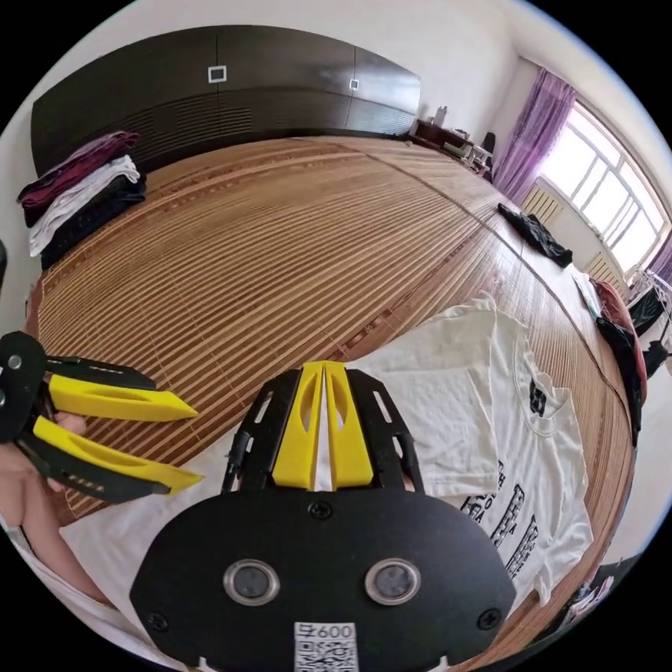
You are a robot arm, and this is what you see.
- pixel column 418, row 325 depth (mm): 330
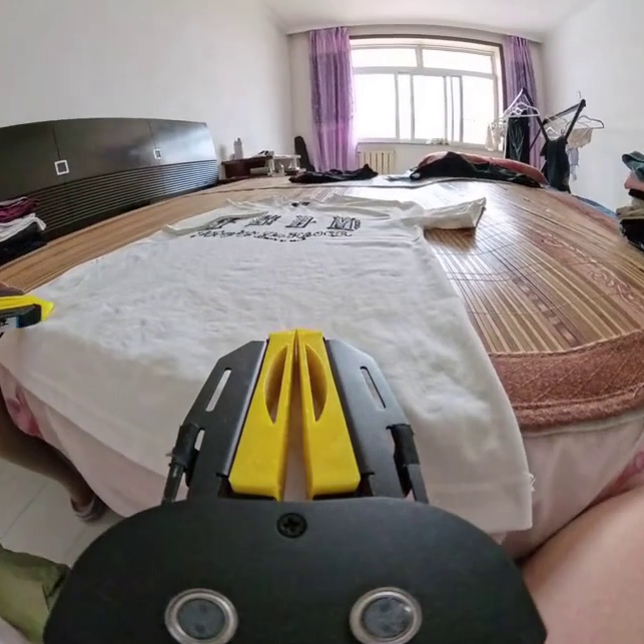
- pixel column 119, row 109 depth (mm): 1291
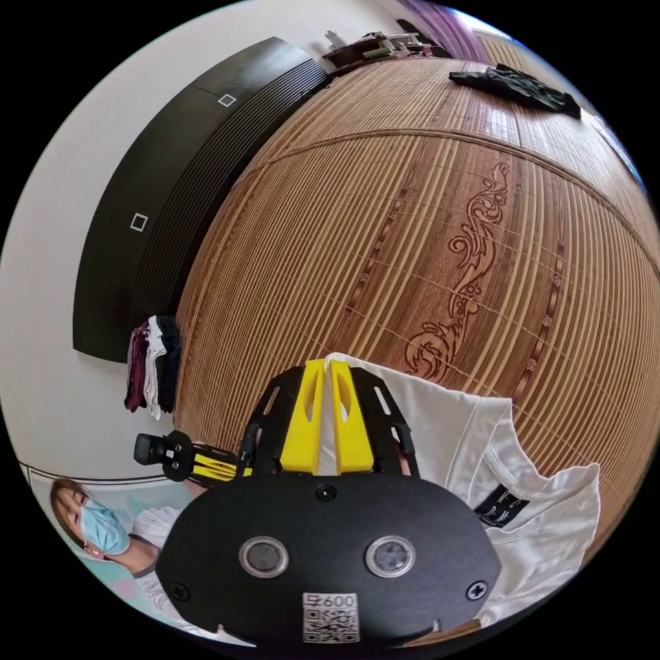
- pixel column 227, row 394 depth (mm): 431
